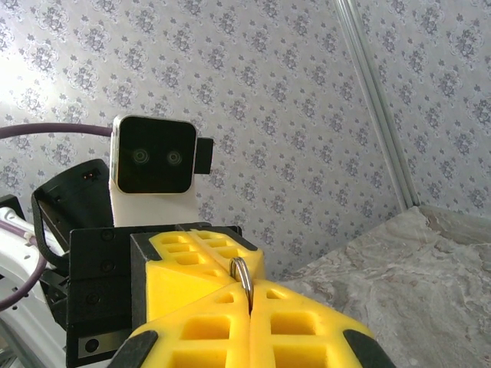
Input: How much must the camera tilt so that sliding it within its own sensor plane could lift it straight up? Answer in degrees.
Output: Approx. 11 degrees.
